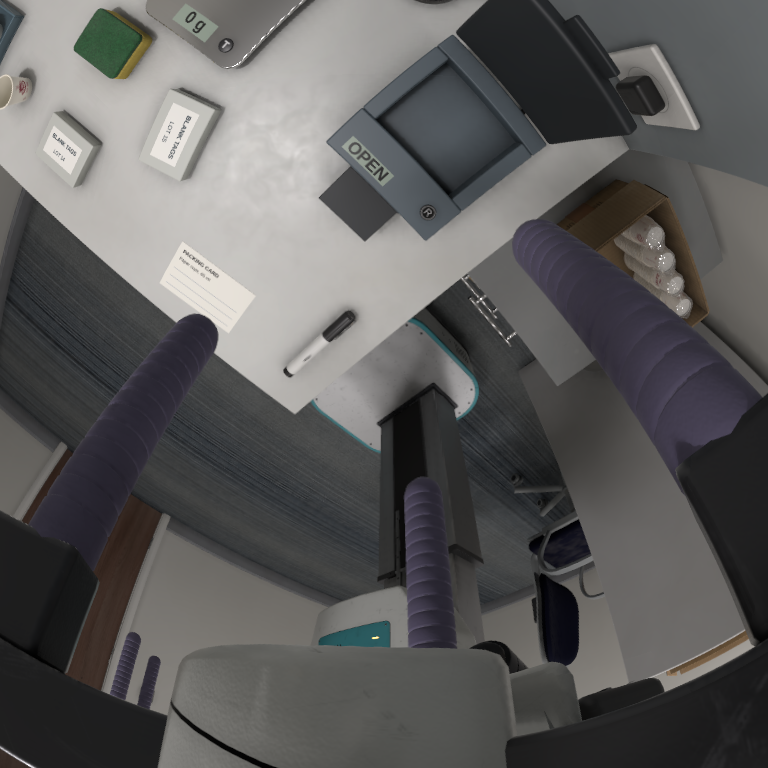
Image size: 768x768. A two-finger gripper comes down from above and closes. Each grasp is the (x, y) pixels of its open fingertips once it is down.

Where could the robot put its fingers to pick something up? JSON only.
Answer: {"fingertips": [[308, 334], [328, 351]]}

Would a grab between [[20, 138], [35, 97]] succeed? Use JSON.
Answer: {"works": false, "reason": "misses"}

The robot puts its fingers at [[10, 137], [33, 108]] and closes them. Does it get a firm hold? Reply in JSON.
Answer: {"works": false, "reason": "misses"}

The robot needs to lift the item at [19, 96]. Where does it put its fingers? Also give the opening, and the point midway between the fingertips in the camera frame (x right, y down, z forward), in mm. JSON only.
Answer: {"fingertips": [[20, 116], [28, 63]], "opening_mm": 80, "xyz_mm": [-500, -408, 269]}

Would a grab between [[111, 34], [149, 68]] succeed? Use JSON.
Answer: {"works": false, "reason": "finger_hits_object"}

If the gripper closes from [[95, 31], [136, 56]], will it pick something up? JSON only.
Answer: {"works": false, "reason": "finger_hits_object"}

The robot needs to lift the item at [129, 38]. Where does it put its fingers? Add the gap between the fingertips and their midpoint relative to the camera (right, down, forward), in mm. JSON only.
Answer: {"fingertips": [[99, 73], [133, 12]], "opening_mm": 89, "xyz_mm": [-328, -417, 272]}

